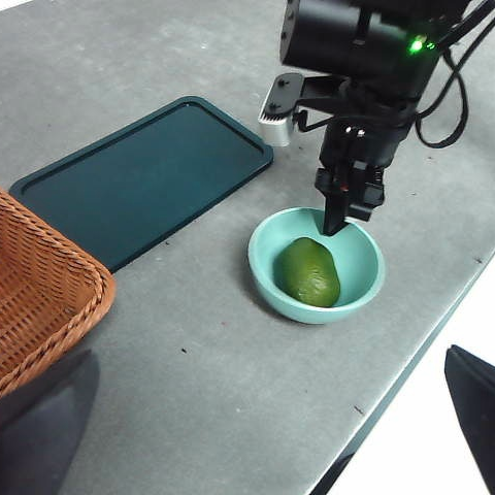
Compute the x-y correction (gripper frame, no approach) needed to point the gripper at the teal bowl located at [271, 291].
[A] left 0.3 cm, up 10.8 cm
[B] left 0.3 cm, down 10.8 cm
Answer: [B] left 0.3 cm, down 10.8 cm
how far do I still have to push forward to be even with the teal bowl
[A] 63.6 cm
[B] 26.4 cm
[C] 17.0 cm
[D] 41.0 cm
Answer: [B] 26.4 cm
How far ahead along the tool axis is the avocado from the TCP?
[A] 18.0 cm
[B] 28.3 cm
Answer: [B] 28.3 cm
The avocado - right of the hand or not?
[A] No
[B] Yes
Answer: [B] Yes
